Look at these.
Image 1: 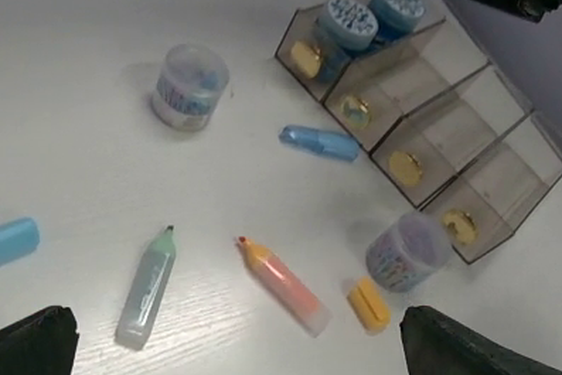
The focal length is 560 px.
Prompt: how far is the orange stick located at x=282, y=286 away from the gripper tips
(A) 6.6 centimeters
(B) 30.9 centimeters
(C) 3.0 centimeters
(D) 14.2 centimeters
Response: (B) 30.9 centimeters

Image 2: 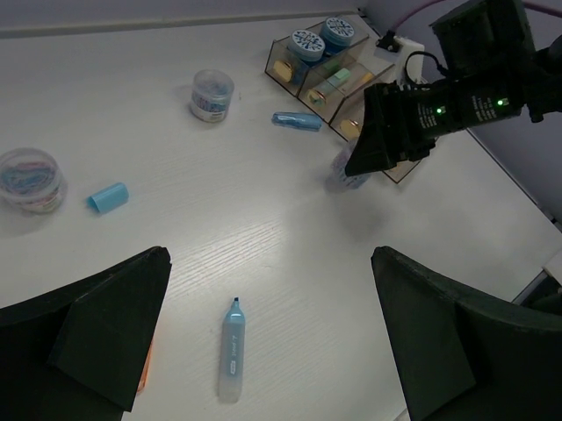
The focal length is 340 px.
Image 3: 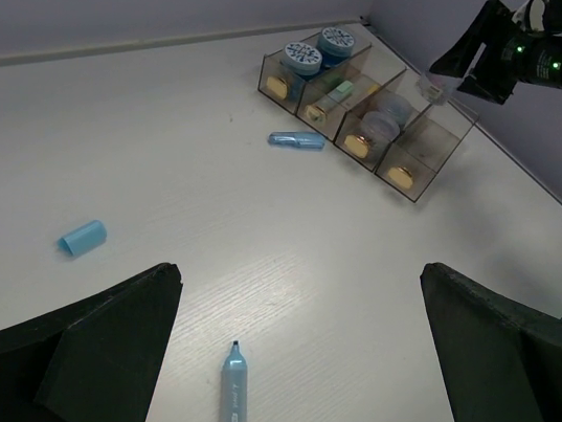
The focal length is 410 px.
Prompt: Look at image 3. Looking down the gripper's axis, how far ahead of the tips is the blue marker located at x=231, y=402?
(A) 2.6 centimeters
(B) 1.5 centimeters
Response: (A) 2.6 centimeters

